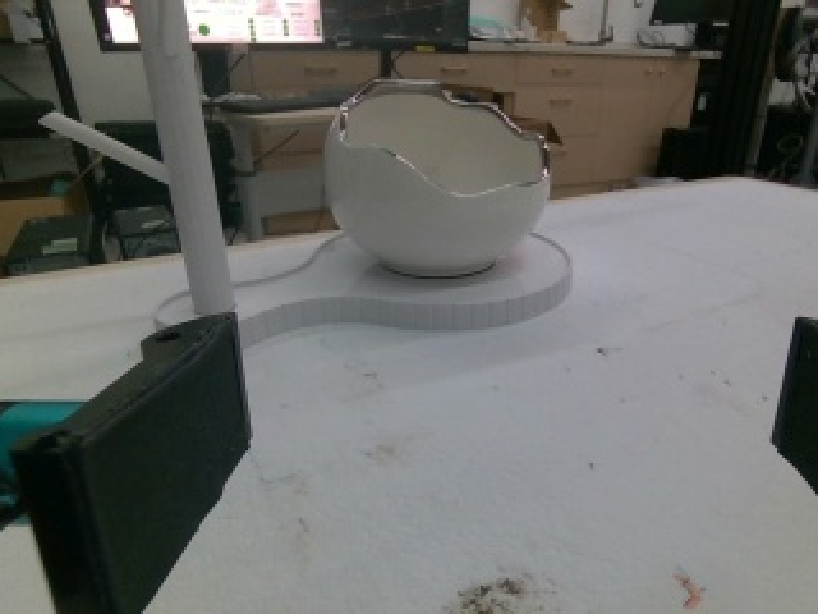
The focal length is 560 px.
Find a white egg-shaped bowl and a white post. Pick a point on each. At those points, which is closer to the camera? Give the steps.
White egg-shaped bowl: at (407, 211), depth ~ 28.9 cm
White post: at (162, 34), depth ~ 22.7 cm
Depths: 22.7 < 28.9
Closer to the camera: white post
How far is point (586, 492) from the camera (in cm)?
18.9
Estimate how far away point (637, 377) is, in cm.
25.8
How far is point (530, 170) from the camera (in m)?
0.341
